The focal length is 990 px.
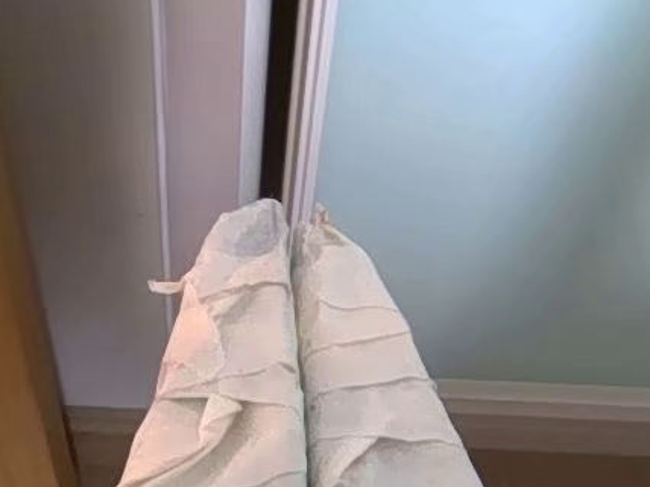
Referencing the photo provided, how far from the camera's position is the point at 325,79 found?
55.9 cm

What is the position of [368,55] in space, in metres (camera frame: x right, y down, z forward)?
(0.022, -0.104, 0.556)

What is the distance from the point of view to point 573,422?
871 mm

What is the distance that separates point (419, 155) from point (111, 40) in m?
0.21

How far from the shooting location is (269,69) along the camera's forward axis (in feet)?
1.82

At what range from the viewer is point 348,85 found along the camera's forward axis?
22.55 inches

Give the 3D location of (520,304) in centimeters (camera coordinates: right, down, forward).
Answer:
(14.1, 4.5, 75.6)

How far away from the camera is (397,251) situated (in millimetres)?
693

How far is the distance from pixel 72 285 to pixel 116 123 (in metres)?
0.15

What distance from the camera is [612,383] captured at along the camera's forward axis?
0.85m

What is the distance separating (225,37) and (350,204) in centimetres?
16.8

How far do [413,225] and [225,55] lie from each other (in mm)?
199

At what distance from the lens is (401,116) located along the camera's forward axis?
1.950ft

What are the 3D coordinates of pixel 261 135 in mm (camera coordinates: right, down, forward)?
(-39, -65, 592)

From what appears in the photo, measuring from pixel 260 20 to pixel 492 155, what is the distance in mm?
182

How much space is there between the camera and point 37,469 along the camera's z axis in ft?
2.05

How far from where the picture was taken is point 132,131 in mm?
550
